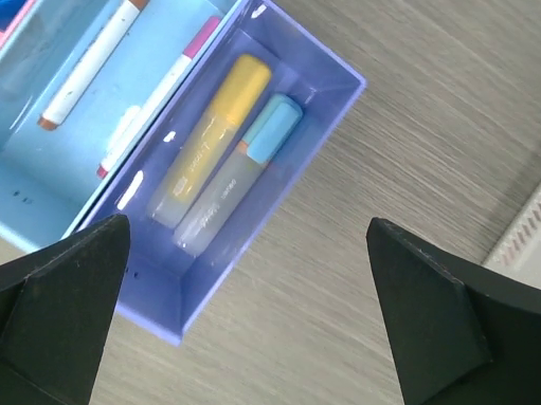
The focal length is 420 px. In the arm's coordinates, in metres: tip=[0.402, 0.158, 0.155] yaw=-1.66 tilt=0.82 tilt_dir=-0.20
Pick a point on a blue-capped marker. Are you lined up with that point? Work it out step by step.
Blue-capped marker: pixel (281, 114)
Where the gripper would land if lowered straight down: (225, 190)
Offset right in the picture ≈ 0.033 m
Offset up in the picture ≈ 0.049 m
Picture right, in the arm's axes = (cos(yaw), sin(yaw)) = (cos(-1.66), sin(-1.66)) = (-0.089, -0.996)
Picture up, in the arm's axes = (-sin(yaw), cos(yaw)) = (0.996, -0.089)
Move = offset right * picture right + offset up * picture up = 0.033 * (-0.089, -0.996) + 0.049 * (0.996, -0.089) = (0.046, -0.037) m
Target = tip + move = (0.402, 0.158) + (0.046, -0.037) = (0.448, 0.121) m
Length of the move = sqrt(0.046^2 + (-0.037)^2) = 0.059 m
Lined up (within 0.02 m)? 0.059 >= 0.02, so no
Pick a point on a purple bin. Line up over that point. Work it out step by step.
Purple bin: pixel (168, 286)
Where the gripper would land if lowered straight down: (225, 190)
Offset right in the picture ≈ -0.036 m
Offset up in the picture ≈ -0.057 m
Picture right, in the arm's axes = (cos(yaw), sin(yaw)) = (cos(-1.66), sin(-1.66)) = (-0.089, -0.996)
Picture up, in the arm's axes = (-sin(yaw), cos(yaw)) = (0.996, -0.089)
Move = offset right * picture right + offset up * picture up = -0.036 * (-0.089, -0.996) + (-0.057) * (0.996, -0.089) = (-0.054, 0.041) m
Target = tip + move = (0.402, 0.158) + (-0.054, 0.041) = (0.348, 0.199) m
Length of the move = sqrt((-0.054)^2 + 0.041^2) = 0.068 m
Lined up to begin with (within 0.02 m)? 0.068 >= 0.02, so no
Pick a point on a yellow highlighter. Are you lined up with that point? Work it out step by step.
Yellow highlighter: pixel (248, 77)
Where the gripper would land if lowered straight down: (225, 190)
Offset right in the picture ≈ 0.012 m
Offset up in the picture ≈ 0.071 m
Picture right, in the arm's axes = (cos(yaw), sin(yaw)) = (cos(-1.66), sin(-1.66)) = (-0.089, -0.996)
Picture up, in the arm's axes = (-sin(yaw), cos(yaw)) = (0.996, -0.089)
Move = offset right * picture right + offset up * picture up = 0.012 * (-0.089, -0.996) + 0.071 * (0.996, -0.089) = (0.070, -0.018) m
Target = tip + move = (0.402, 0.158) + (0.070, -0.018) = (0.472, 0.140) m
Length of the move = sqrt(0.070^2 + (-0.018)^2) = 0.072 m
Lined up (within 0.02 m)? 0.072 >= 0.02, so no
